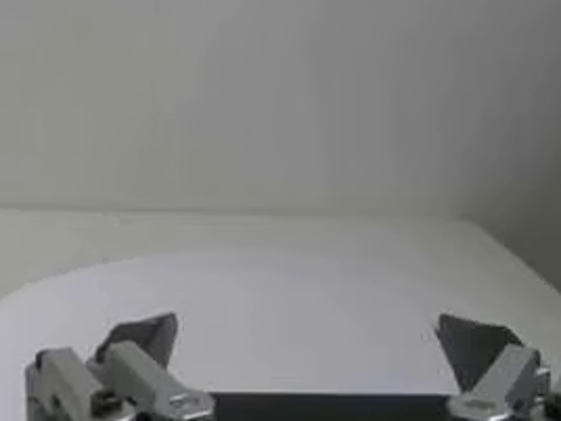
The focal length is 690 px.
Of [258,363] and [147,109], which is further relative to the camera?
[147,109]

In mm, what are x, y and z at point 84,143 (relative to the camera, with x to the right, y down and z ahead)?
(-182, -63, 633)

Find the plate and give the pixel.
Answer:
(229,323)

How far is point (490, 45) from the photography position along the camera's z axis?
64.3 centimetres

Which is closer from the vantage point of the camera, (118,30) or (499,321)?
(499,321)

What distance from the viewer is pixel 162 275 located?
45.5cm

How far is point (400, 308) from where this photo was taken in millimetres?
467

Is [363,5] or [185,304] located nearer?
[185,304]

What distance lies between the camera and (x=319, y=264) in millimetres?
498

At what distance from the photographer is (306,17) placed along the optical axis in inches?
24.36

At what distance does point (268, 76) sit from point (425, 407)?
0.498 metres

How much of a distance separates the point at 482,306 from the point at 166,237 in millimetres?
266

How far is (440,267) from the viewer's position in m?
0.570

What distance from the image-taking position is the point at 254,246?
590mm

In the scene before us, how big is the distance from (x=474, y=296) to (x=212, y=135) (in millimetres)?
279

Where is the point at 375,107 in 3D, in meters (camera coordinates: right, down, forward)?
(0.091, -0.098, 0.651)

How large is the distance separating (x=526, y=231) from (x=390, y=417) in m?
0.592

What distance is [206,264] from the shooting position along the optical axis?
1.543ft
